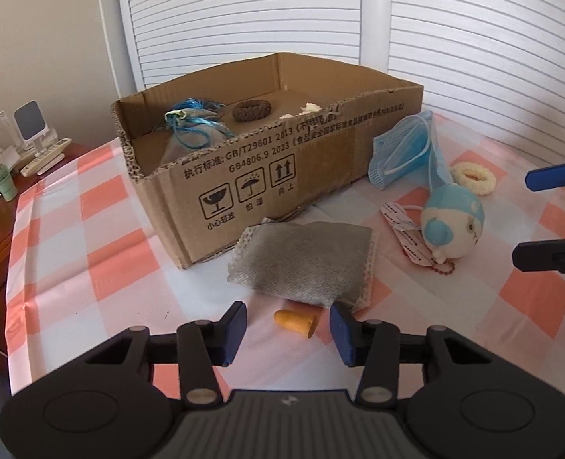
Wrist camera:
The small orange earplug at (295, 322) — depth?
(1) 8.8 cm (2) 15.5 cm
(2) 15.5 cm
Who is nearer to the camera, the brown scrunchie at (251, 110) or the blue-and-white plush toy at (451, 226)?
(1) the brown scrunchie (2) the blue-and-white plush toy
(2) the blue-and-white plush toy
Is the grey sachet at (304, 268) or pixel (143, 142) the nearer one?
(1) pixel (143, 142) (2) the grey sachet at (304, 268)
(2) the grey sachet at (304, 268)
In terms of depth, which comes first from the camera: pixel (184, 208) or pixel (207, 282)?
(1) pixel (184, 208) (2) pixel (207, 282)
(1) pixel (184, 208)
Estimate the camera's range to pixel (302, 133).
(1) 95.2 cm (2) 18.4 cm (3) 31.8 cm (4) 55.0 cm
(2) 18.4 cm
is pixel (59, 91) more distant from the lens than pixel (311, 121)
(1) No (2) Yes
(2) Yes
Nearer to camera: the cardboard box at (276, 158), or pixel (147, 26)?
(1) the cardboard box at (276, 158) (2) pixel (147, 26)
(1) the cardboard box at (276, 158)
